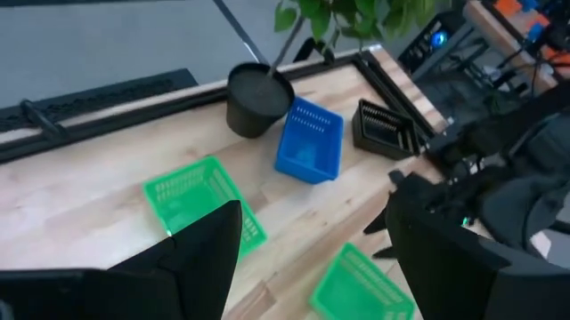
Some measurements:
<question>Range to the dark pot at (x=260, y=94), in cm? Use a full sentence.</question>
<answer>The distance from the camera to the dark pot at (x=260, y=94) is 50.7 cm.</answer>
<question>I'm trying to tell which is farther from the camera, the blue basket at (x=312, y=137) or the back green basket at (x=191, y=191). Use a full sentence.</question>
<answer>Given the blue basket at (x=312, y=137) and the back green basket at (x=191, y=191), the farther one from the lens is the blue basket.</answer>
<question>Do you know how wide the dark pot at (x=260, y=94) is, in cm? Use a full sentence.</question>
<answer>The width of the dark pot at (x=260, y=94) is 11.7 cm.</answer>
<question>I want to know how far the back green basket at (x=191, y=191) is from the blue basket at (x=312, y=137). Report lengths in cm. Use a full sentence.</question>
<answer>The direct distance between the back green basket at (x=191, y=191) and the blue basket at (x=312, y=137) works out to 28.3 cm.</answer>
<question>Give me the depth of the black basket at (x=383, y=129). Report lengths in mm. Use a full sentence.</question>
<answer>Seen from the camera, the black basket at (x=383, y=129) lies at a depth of 707 mm.</answer>
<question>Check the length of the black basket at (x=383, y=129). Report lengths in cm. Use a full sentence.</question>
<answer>The actual length of the black basket at (x=383, y=129) is close to 17.3 cm.</answer>
